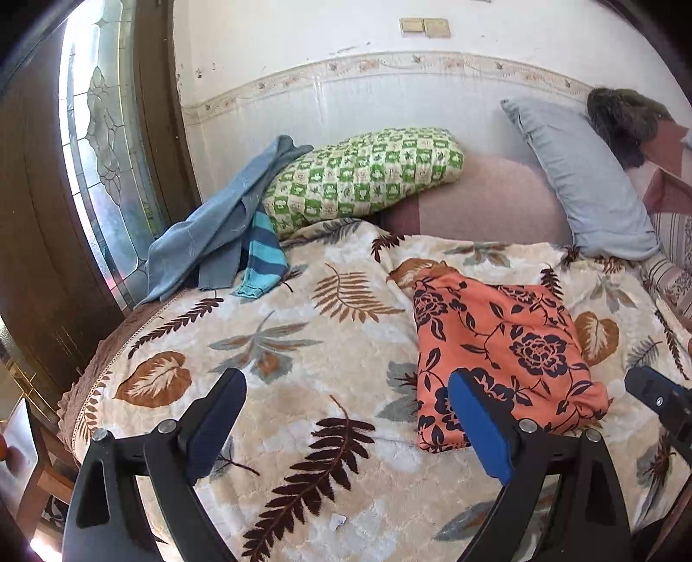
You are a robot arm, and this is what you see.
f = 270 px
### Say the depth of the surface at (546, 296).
Looks like 31.3 cm.

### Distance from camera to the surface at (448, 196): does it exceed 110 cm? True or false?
false

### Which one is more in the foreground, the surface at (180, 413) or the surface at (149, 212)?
The closer one is the surface at (180, 413).

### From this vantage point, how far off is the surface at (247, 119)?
86.9 cm.

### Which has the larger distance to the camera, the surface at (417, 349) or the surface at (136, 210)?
The surface at (136, 210) is deeper.

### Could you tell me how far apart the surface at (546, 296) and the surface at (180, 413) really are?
roughly 53.8 cm

